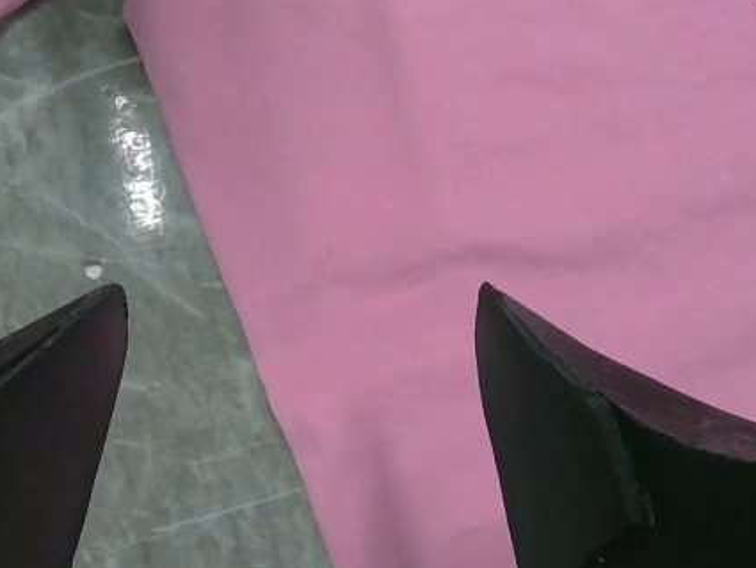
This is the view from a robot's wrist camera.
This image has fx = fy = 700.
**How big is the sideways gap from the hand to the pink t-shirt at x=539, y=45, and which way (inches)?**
My estimate is 4.1 inches to the right.

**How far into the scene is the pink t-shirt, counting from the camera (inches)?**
I'd say 12.5 inches.

